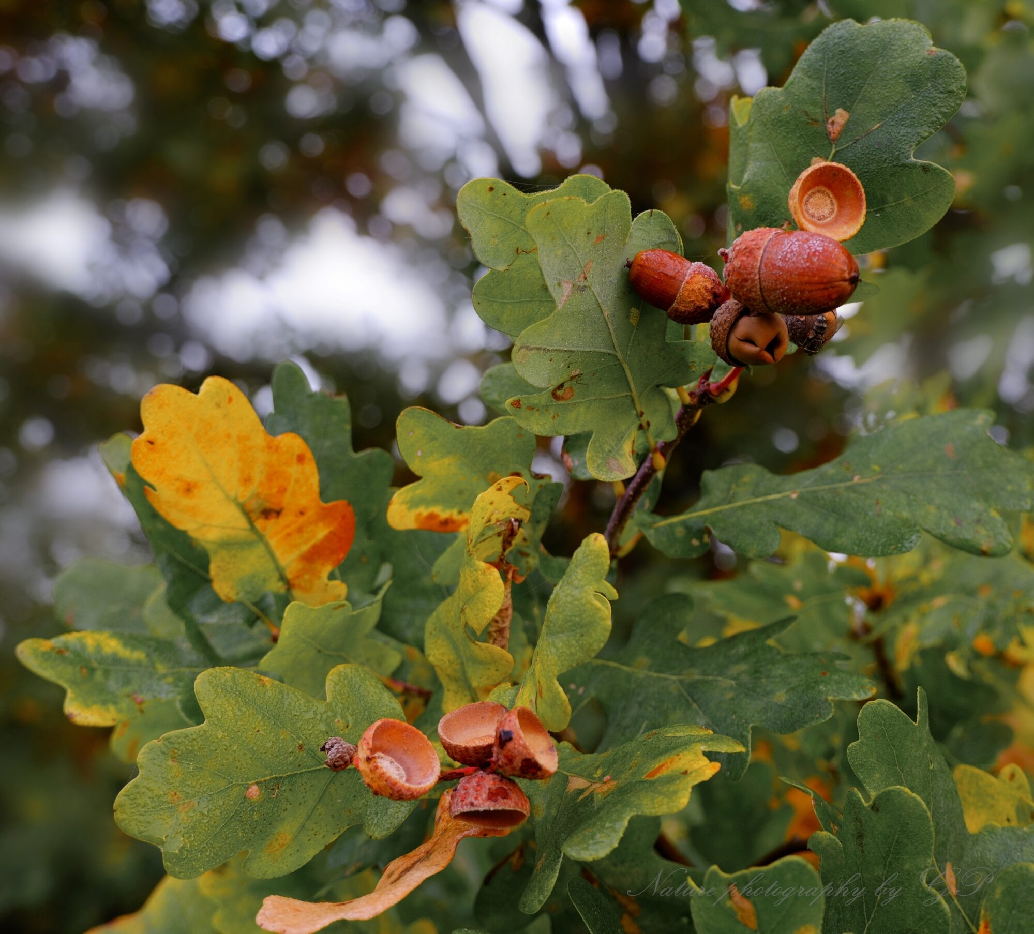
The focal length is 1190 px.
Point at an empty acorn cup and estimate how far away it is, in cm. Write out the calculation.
Pixel: (828, 200)
Opposite edges: (800, 174), (859, 229)
Span in pixels = √((859 - 800)² + (229 - 174)²) = 81 px
Real span ≈ 1.6 cm
Distance = focal length × real span / span in pixels = 1190 × 1.6 / 81 = 23.5 cm
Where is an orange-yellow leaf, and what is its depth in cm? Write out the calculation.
Pixel: (242, 494)
Opposite edges: (149, 393), (337, 598)
Span in pixels = √((337 - 149)² + (598 - 393)²) = 278 px
Real span ≈ 6.1 cm
Distance = focal length × real span / span in pixels = 1190 × 6.1 / 278 = 26.1 cm
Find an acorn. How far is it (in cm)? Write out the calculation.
Pixel: (789, 271)
Opposite edges: (725, 265), (857, 278)
Span in pixels = √((857 - 725)² + (278 - 265)²) = 133 px
Real span ≈ 2.4 cm
Distance = focal length × real span / span in pixels = 1190 × 2.4 / 133 = 21.5 cm
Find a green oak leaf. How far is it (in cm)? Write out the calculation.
Pixel: (712, 680)
Opposite edges: (571, 672), (873, 691)
Span in pixels = √((873 - 571)² + (691 - 672)²) = 303 px
Real span ≈ 6.4 cm
Distance = focal length × real span / span in pixels = 1190 × 6.4 / 303 = 25.1 cm
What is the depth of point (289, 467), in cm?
26.5
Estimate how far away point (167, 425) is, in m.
0.249
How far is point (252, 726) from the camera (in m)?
0.222
